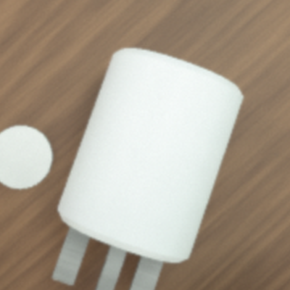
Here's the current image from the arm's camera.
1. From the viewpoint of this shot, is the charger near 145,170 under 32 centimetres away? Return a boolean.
True
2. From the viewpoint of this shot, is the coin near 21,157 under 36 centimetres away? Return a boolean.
True
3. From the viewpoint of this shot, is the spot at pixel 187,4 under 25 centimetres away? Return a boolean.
True
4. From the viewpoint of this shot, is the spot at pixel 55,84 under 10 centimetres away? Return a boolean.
False
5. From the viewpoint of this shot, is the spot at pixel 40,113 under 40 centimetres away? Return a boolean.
True
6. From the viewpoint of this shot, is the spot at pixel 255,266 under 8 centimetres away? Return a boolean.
False
